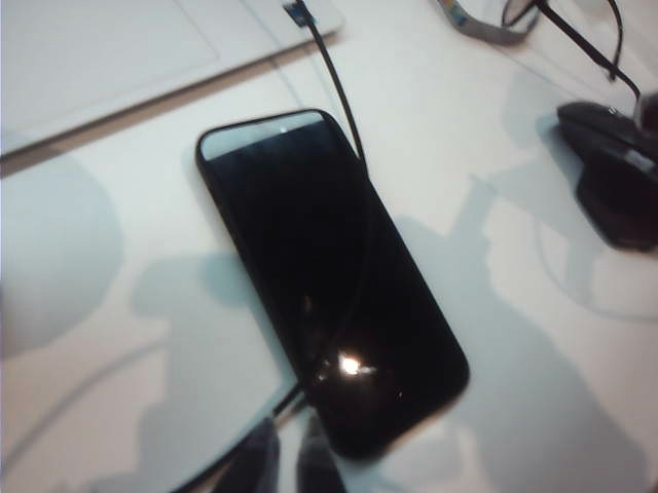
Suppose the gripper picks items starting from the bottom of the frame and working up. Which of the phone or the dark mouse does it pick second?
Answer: The dark mouse
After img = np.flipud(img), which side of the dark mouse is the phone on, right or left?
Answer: Left
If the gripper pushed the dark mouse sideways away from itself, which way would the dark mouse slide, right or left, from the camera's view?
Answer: Right
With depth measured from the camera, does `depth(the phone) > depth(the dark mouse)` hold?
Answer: No
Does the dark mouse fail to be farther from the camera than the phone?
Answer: No
